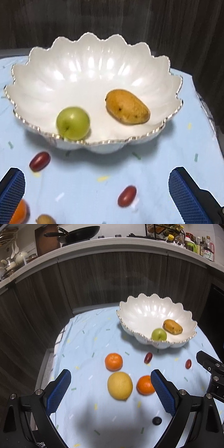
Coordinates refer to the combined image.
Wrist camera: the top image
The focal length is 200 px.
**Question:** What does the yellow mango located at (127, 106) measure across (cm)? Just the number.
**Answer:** 4.9

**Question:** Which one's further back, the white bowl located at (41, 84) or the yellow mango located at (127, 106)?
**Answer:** white bowl

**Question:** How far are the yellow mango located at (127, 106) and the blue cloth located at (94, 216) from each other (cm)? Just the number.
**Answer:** 16.5

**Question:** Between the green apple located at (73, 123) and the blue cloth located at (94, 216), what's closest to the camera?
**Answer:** blue cloth

